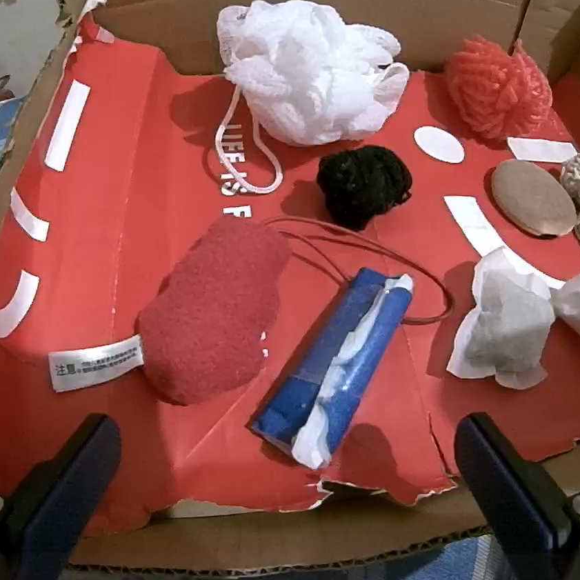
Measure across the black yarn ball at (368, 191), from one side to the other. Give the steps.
Real size ≈ 3.0 cm
Edges: (353, 149), (377, 216)
Size in pixels = √((377 - 353)² + (216 - 149)²) = 71 px
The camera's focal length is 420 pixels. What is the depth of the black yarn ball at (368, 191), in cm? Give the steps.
Distance from the camera = focal length · real size / size in pixels = 420 · 3.0 / 71 = 17.7 cm
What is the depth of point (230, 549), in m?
0.10
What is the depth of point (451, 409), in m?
0.15
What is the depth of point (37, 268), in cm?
13.8
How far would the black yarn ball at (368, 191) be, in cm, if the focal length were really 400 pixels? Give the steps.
Distance from the camera = focal length · real size / size in pixels = 400 · 3.0 / 71 = 16.9 cm
